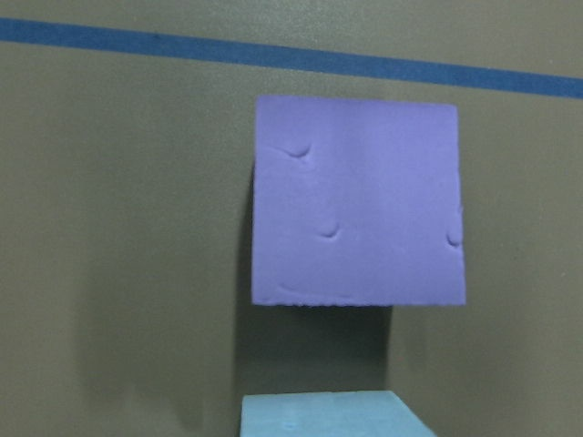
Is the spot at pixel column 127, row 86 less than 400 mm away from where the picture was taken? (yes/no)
Yes.
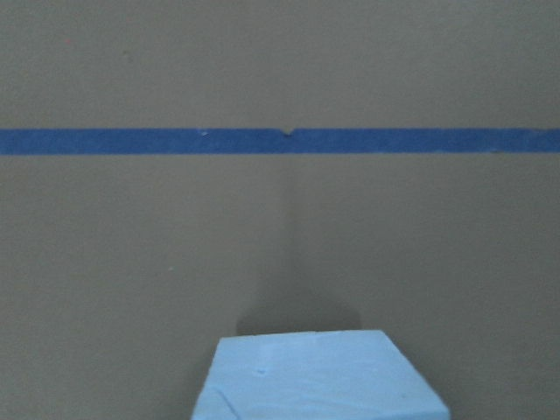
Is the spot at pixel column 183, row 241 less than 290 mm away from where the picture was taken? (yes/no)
Yes.
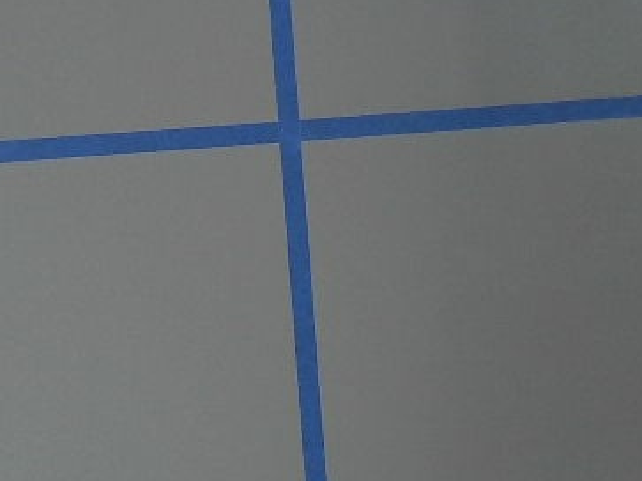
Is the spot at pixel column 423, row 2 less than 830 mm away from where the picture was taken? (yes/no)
Yes.
